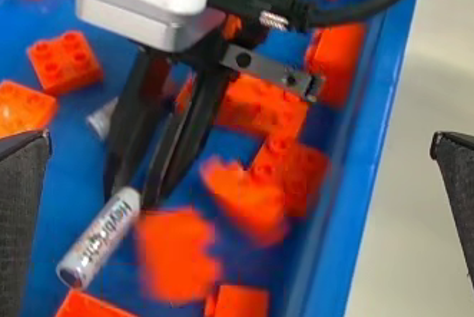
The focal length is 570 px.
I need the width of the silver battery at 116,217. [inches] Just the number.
0.5

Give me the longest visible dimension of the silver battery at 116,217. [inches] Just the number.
1.8

